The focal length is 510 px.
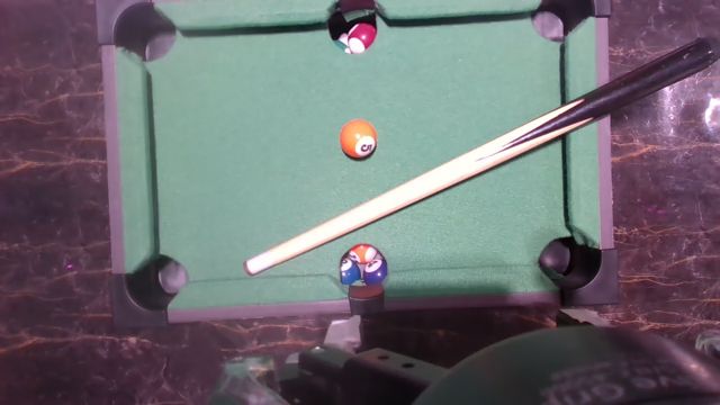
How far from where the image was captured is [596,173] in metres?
0.35

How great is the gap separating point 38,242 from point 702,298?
551 millimetres

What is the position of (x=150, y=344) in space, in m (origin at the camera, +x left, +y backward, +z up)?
(0.181, -0.425, -0.115)

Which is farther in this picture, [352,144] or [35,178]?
[35,178]

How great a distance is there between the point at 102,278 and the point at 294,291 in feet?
0.60

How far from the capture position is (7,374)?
42.6 cm

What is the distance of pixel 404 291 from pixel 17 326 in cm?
32.8

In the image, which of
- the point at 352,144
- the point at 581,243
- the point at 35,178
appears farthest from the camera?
the point at 35,178

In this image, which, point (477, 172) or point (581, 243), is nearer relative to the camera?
point (477, 172)

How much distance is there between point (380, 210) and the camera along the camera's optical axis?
35.2cm

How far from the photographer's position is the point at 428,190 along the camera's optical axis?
0.35 metres

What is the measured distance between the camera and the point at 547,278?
356 mm

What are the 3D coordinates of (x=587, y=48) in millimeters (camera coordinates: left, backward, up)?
(-150, -347, 107)

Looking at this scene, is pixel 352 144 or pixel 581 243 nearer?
pixel 352 144

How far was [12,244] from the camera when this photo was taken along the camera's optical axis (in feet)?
1.39

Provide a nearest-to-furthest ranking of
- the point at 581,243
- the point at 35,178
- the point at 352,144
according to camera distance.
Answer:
the point at 352,144 → the point at 581,243 → the point at 35,178

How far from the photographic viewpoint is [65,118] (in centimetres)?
41.9

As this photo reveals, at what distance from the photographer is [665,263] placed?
0.42 m

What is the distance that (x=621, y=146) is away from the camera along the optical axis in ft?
1.38

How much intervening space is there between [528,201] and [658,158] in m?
0.14

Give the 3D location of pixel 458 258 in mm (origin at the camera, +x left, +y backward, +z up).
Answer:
(-66, -369, -38)

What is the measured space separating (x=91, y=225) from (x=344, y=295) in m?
0.23

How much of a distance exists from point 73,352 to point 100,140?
0.18m
